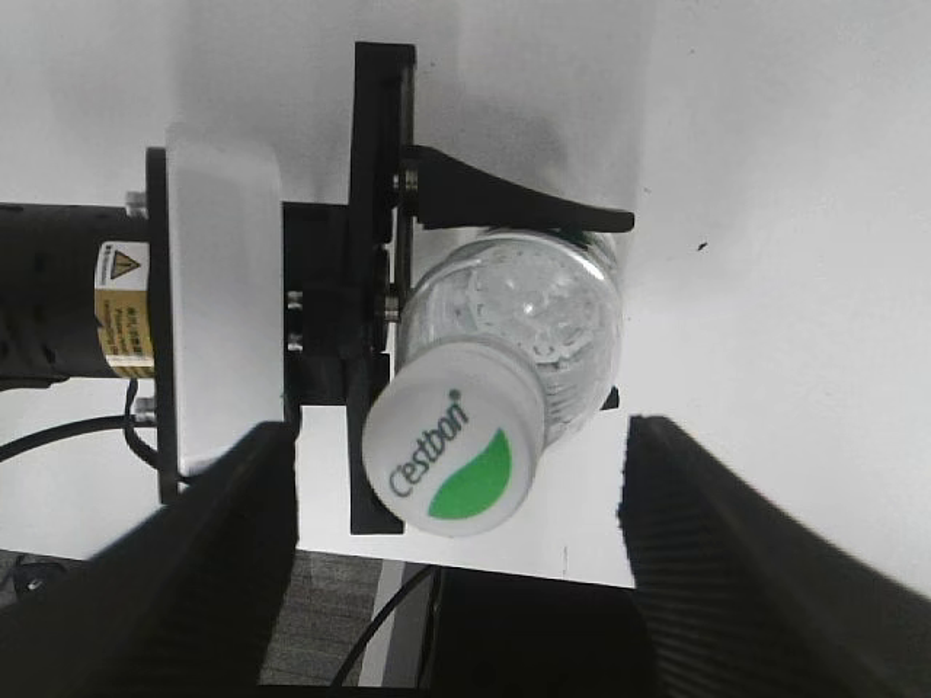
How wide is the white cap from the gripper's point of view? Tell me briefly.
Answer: Around 2.9 cm, I'd say.
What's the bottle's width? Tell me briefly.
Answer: Probably around 5.5 cm.
